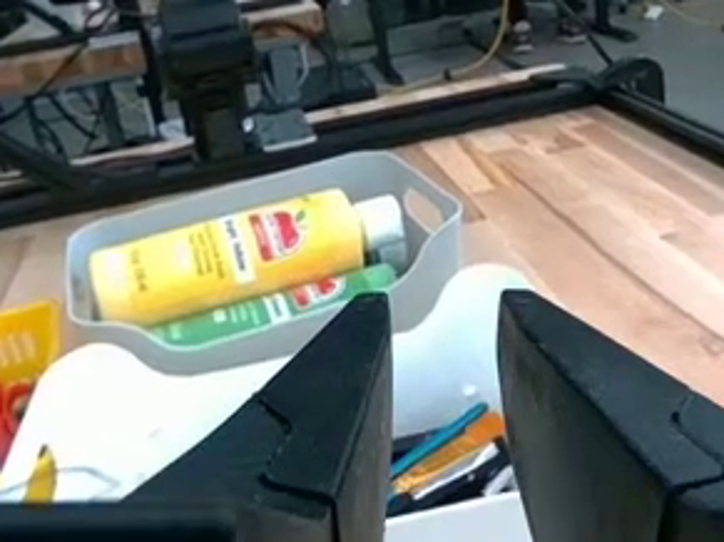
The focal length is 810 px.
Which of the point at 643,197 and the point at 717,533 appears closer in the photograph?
the point at 717,533

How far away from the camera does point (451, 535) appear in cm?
23.7

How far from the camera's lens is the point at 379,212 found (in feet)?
1.456

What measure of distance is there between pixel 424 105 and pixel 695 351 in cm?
47.2

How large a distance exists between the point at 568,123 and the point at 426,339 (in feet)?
1.481

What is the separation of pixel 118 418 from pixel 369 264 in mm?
155

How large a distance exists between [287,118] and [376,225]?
38.8cm

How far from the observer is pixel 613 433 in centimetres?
7.1

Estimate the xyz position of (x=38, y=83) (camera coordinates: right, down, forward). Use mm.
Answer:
(-646, -377, 1608)

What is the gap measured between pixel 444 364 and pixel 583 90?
1.667 feet

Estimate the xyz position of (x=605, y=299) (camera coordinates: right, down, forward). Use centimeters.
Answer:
(13.8, 1.6, 45.7)

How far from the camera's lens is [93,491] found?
32.1cm

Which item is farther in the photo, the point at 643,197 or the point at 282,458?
the point at 643,197

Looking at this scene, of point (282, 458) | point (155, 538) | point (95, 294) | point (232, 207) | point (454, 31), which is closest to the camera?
point (155, 538)

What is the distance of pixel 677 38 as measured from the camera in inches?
164.12

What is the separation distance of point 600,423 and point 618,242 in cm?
46.5

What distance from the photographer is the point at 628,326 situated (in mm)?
428

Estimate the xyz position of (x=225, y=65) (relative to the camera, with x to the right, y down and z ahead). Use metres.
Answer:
(-0.117, -0.177, 0.690)

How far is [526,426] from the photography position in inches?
3.87

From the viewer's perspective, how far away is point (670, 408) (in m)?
0.073

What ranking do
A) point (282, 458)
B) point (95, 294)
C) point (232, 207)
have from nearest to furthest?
point (282, 458) → point (95, 294) → point (232, 207)

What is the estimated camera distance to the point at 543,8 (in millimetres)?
4077

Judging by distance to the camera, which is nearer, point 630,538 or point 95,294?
point 630,538
